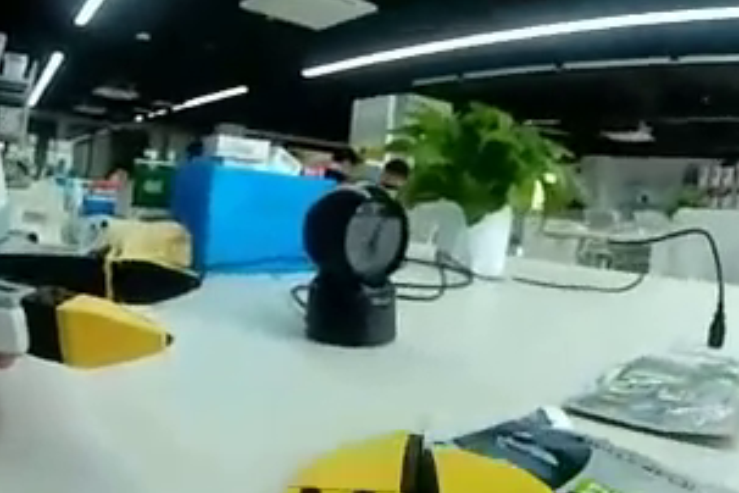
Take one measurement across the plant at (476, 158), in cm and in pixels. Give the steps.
Actual size ~ 27.0 cm
Opposite edges: (411, 173), (557, 141)
Size in pixels = sqrt((557 - 411)**2 + (173 - 141)**2) = 149 px
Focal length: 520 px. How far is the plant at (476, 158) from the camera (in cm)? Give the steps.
Depth = focal length * actual size / size in pixels = 520 * 27.0 / 149 = 94.2 cm
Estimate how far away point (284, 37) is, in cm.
501.4
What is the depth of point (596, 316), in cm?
60.5
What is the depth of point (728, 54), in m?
4.347
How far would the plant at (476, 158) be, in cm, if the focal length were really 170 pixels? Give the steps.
Depth = focal length * actual size / size in pixels = 170 * 27.0 / 149 = 30.8 cm
